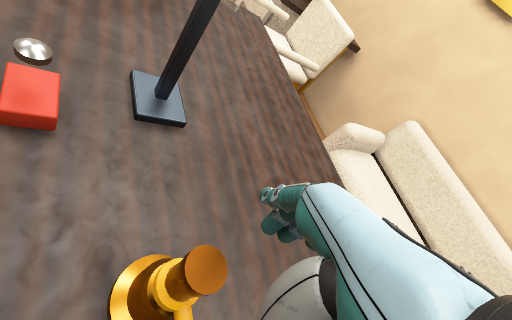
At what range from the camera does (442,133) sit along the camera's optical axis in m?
1.967

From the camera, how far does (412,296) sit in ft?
0.209

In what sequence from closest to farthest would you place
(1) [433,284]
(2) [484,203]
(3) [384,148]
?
(1) [433,284], (2) [484,203], (3) [384,148]

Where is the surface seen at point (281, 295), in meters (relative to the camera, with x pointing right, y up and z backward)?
(0.009, -0.050, -0.093)

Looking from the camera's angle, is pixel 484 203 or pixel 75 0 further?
pixel 484 203

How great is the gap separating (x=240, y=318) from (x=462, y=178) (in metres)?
2.140

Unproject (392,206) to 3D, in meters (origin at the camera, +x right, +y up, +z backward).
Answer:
(1.041, -0.354, -1.907)

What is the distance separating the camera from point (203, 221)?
439 millimetres

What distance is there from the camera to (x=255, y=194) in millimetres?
551

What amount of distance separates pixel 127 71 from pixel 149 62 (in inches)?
2.80

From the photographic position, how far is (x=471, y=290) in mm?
65

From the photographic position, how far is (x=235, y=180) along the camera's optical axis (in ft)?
1.764

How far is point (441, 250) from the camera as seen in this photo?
1814 mm

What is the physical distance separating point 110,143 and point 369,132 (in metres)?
1.961

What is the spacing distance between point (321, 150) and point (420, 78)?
6.023ft

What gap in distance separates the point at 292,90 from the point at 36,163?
82.2cm

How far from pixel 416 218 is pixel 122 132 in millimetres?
2186

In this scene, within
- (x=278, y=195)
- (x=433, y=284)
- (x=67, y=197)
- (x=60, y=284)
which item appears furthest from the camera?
(x=67, y=197)

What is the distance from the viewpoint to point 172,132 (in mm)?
504

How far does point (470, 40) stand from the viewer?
73.89 inches

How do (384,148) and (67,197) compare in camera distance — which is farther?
(384,148)

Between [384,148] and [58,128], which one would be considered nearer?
[58,128]

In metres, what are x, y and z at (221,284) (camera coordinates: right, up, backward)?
(-0.032, -0.116, -0.232)
